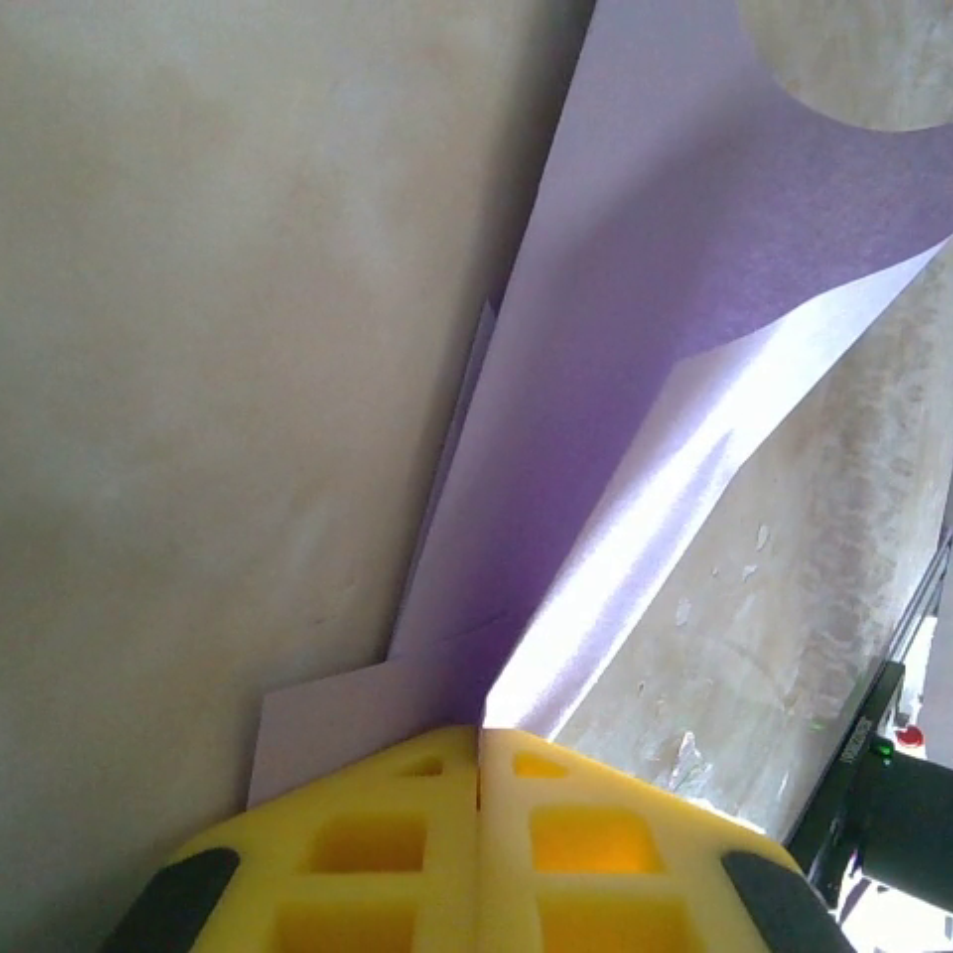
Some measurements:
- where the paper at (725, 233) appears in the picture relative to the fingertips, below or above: above
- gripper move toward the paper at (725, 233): right: 3.3 cm, up: 5.6 cm and forward: 4.1 cm
